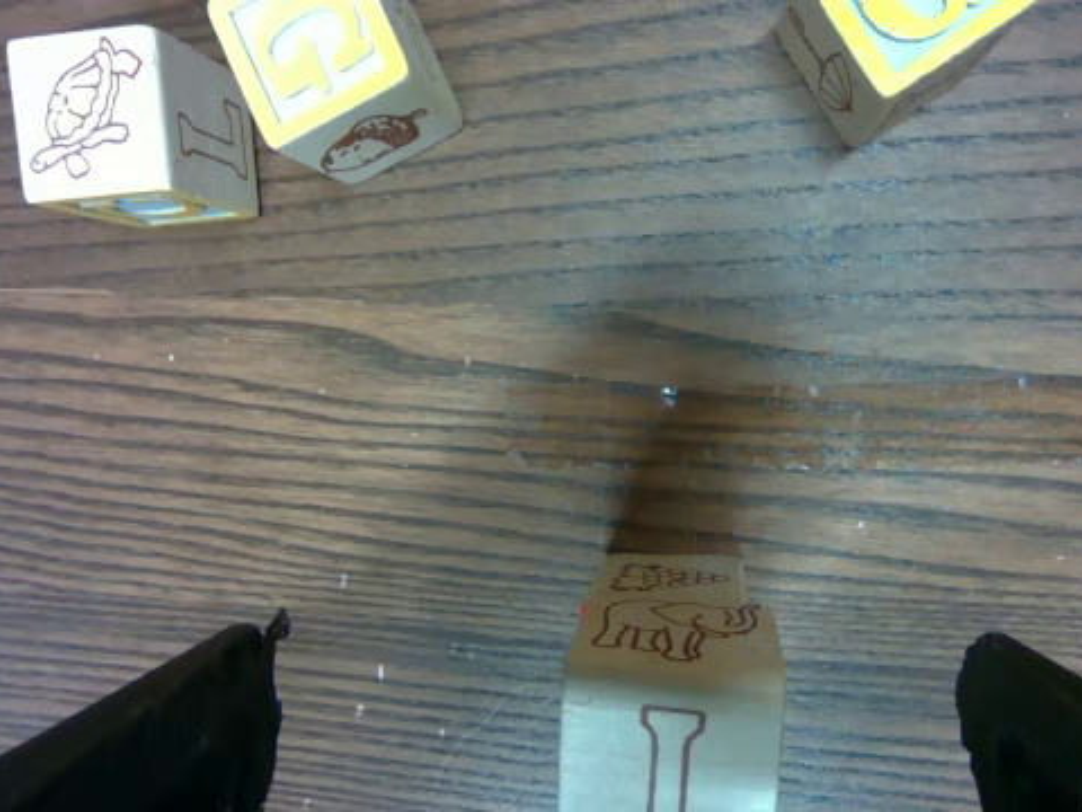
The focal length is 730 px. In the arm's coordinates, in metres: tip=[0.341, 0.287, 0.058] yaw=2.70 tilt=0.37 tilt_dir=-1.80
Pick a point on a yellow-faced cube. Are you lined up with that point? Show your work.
Yellow-faced cube: pixel (884, 53)
Where the gripper would land: (636, 660)
Offset right in the image ≈ 0.036 m
Offset up in the image ≈ 0.091 m
Image right, in the arm's axes = (cos(yaw), sin(yaw)) = (cos(2.70), sin(2.70)) = (-0.904, 0.427)
Image up, in the arm's axes = (-sin(yaw), cos(yaw)) = (-0.427, -0.904)
Move = offset right · image right + offset up · image up = 0.036 · (-0.904, 0.427) + 0.091 · (-0.427, -0.904) = (-0.071, -0.067) m
Target = tip + move = (0.341, 0.287) + (-0.071, -0.067) = (0.270, 0.220) m
Distance to move = √((-0.071)² + (-0.067)²) = 0.098 m
Lined up (within 0.02 m)? 0.098 ≥ 0.02, so no
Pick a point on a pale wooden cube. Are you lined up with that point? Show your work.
Pale wooden cube: pixel (675, 689)
Where the gripper would land: (636, 660)
Offset right in the image ≈ 0.005 m
Offset up in the image ≈ -0.002 m
Image right, in the arm's axes = (cos(yaw), sin(yaw)) = (cos(2.70), sin(2.70)) = (-0.904, 0.427)
Image up, in the arm's axes = (-sin(yaw), cos(yaw)) = (-0.427, -0.904)
Move = offset right · image right + offset up · image up = 0.005 · (-0.904, 0.427) + (-0.002) · (-0.427, -0.904) = (-0.004, 0.004) m
Target = tip + move = (0.341, 0.287) + (-0.004, 0.004) = (0.337, 0.291) m
Distance to move = √((-0.004)² + 0.004²) = 0.006 m
Lined up (within 0.02 m)? 0.006 < 0.02, so yes
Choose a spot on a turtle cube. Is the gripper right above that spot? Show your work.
Turtle cube: pixel (134, 122)
Where the gripper would land: (636, 660)
Offset right in the image ≈ -0.098 m
Offset up in the image ≈ 0.083 m
Image right, in the arm's axes = (cos(yaw), sin(yaw)) = (cos(2.70), sin(2.70)) = (-0.904, 0.427)
Image up, in the arm's axes = (-sin(yaw), cos(yaw)) = (-0.427, -0.904)
Move = offset right · image right + offset up · image up = -0.098 · (-0.904, 0.427) + 0.083 · (-0.427, -0.904) = (0.053, -0.117) m
Target = tip + move = (0.341, 0.287) + (0.053, -0.117) = (0.394, 0.170) m
Distance to move = √(0.053² + (-0.117)²) = 0.128 m
Lined up (within 0.02 m)? 0.128 ≥ 0.02, so no
